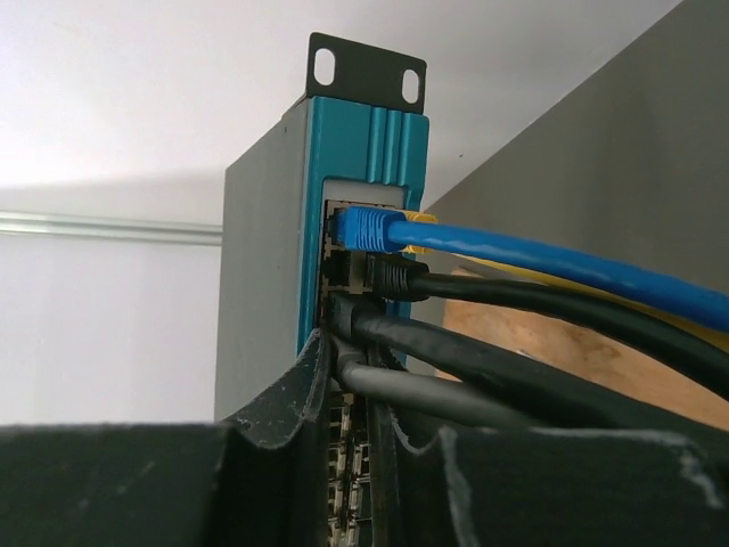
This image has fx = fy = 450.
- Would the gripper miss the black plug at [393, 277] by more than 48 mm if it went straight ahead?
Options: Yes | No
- No
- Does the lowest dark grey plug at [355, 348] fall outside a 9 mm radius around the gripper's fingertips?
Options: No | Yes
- Yes
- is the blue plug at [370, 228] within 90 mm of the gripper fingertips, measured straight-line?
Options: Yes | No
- Yes
